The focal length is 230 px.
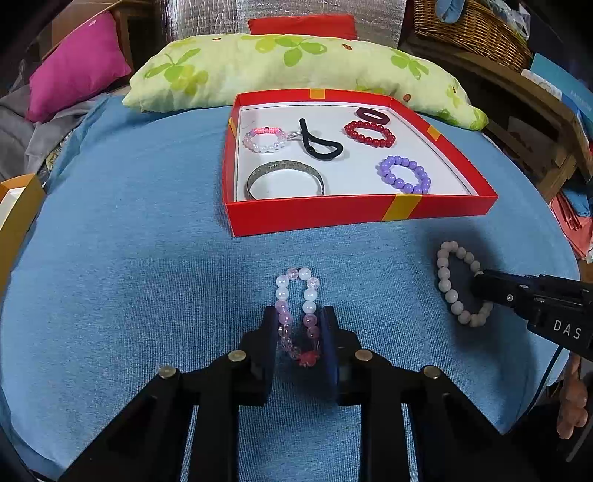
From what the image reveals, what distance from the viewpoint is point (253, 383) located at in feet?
0.232

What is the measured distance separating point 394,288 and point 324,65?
0.365 m

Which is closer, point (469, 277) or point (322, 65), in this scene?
point (469, 277)

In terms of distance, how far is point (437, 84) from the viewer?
0.995ft

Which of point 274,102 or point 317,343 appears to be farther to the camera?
point 274,102

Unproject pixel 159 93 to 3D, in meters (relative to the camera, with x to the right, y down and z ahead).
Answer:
(-0.229, -0.270, 0.256)

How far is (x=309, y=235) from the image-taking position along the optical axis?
0.519 feet

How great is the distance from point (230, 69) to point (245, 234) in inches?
12.25

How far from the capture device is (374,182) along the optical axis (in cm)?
19.2

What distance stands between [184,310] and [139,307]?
0.120ft

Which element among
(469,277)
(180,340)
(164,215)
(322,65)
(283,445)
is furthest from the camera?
(322,65)

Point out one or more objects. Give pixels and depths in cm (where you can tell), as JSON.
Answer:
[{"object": "black hair tie", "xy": [318, 145]}, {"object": "metal bangle", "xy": [285, 178]}, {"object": "red box", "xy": [333, 215], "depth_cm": 15.3}, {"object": "grey bracelet", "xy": [444, 285]}, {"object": "green pillow", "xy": [296, 62], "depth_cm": 27.4}]

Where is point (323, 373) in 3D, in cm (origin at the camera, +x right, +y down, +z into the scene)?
(1.5, 6.4, 11.1)

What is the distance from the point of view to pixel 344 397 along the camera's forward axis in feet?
0.214

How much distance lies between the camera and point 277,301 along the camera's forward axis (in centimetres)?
13.1

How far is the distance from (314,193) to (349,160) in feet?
0.219

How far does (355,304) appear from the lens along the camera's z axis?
13.2 cm

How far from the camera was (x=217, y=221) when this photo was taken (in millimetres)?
164
